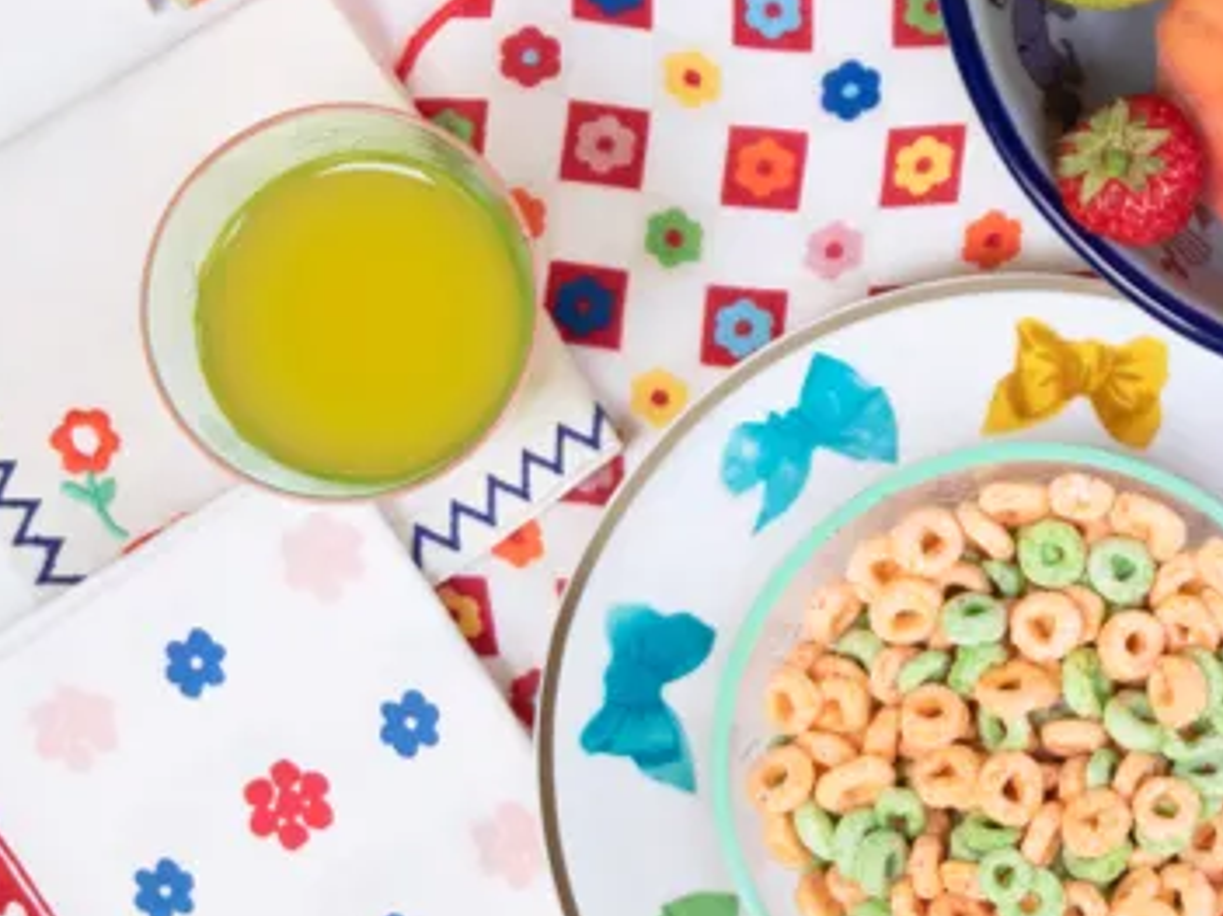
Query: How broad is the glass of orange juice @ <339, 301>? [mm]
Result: My estimate is 83 mm.
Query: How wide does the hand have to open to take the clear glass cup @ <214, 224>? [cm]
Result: Close to 8 cm.
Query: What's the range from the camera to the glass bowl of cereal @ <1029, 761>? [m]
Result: 0.72 m or so.
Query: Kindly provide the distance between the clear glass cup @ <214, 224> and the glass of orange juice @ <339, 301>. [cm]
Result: My estimate is 3 cm.
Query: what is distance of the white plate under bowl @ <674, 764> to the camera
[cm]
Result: Estimated at 74 cm.
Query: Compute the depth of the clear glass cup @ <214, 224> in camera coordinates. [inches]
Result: Its depth is about 29 in.
